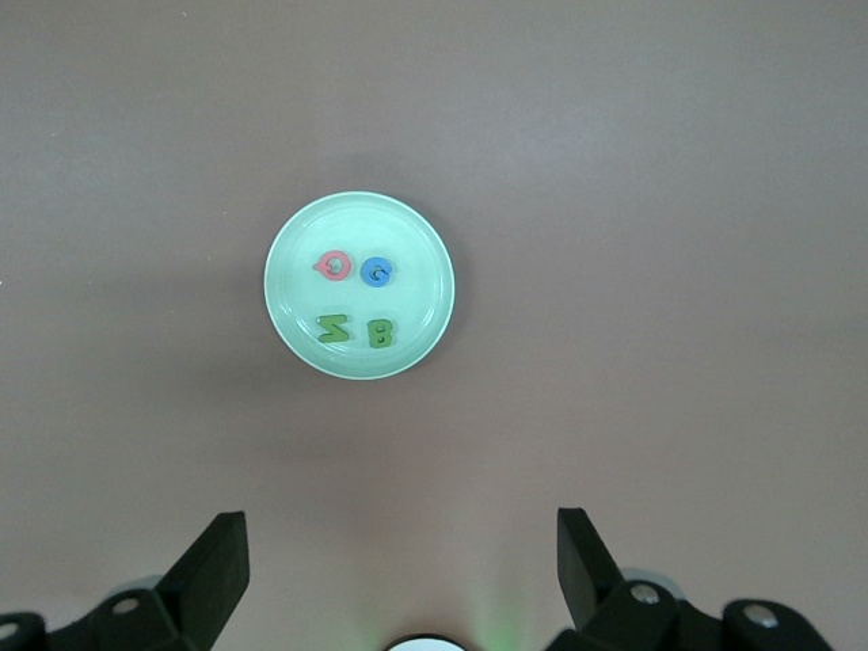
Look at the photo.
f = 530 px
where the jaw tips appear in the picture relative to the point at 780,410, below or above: below
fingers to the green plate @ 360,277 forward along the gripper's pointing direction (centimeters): 41.3
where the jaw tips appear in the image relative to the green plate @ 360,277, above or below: below
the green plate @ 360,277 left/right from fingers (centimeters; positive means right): -6.8
